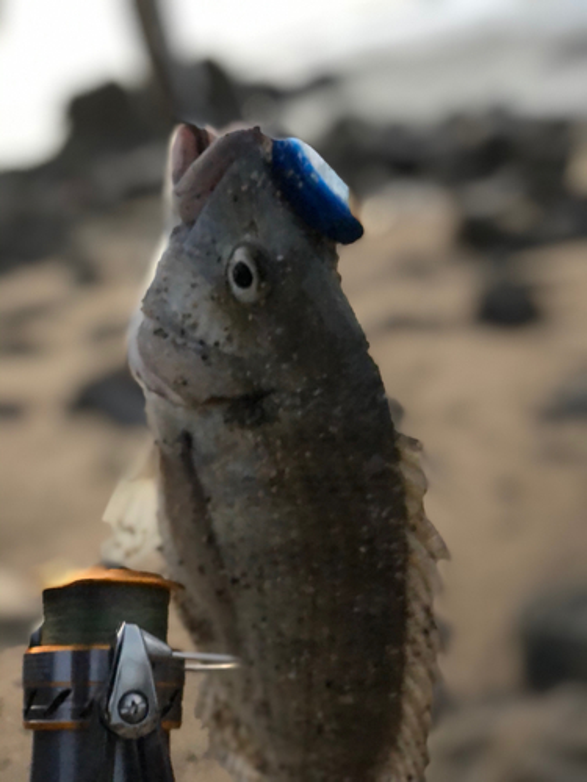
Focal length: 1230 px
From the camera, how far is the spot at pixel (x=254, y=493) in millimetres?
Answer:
~454 millimetres.
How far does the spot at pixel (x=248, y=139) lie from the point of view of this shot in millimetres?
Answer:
~427 millimetres.
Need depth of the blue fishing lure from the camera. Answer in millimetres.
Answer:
~409 millimetres.
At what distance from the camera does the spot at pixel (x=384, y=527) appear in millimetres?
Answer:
~445 millimetres.
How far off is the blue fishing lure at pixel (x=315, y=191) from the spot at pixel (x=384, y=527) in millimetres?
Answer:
~124 millimetres.
